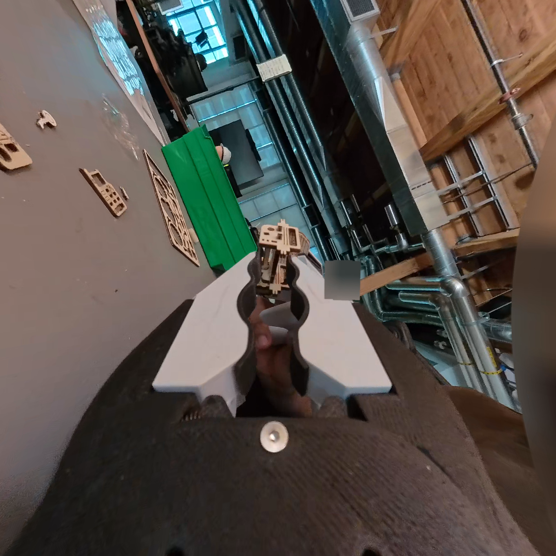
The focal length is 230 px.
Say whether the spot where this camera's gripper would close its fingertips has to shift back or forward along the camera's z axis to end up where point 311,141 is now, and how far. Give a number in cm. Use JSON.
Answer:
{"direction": "forward", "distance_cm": 476.5}

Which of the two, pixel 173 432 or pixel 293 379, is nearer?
pixel 173 432

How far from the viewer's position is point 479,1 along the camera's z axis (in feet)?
6.673

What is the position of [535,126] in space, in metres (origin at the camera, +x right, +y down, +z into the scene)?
(2.219, -1.304, 2.014)

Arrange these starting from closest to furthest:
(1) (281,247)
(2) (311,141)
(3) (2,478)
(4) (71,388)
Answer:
(3) (2,478)
(4) (71,388)
(1) (281,247)
(2) (311,141)

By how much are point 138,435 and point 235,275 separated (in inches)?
2.72

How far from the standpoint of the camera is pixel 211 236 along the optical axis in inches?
18.46

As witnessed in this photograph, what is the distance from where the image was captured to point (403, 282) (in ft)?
9.956

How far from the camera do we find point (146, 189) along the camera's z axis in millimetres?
291

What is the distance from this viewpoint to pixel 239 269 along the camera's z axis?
115mm

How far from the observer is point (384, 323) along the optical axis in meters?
4.025

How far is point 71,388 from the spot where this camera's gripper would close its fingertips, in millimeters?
119

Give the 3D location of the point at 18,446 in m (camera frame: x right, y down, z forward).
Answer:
(-0.082, 0.053, 0.074)

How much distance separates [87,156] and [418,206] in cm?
290.3

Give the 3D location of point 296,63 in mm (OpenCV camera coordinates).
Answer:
(370, -4250, 4617)

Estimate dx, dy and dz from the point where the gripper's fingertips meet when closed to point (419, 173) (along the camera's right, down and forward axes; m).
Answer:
(1.525, -1.112, 2.356)

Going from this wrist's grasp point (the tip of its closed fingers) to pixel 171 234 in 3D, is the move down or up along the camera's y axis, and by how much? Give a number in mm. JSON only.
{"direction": "up", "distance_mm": 41}

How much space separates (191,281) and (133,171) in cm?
14.3

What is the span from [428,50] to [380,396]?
12.934 feet

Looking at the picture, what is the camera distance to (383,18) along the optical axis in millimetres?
2900

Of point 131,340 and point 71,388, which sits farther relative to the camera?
point 131,340

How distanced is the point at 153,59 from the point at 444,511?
2487mm

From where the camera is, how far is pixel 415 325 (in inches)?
148.05

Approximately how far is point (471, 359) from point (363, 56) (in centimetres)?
337.9

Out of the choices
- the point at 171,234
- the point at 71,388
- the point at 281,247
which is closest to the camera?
the point at 71,388

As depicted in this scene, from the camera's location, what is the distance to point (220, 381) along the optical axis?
0.066m

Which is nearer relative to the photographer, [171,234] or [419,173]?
[171,234]
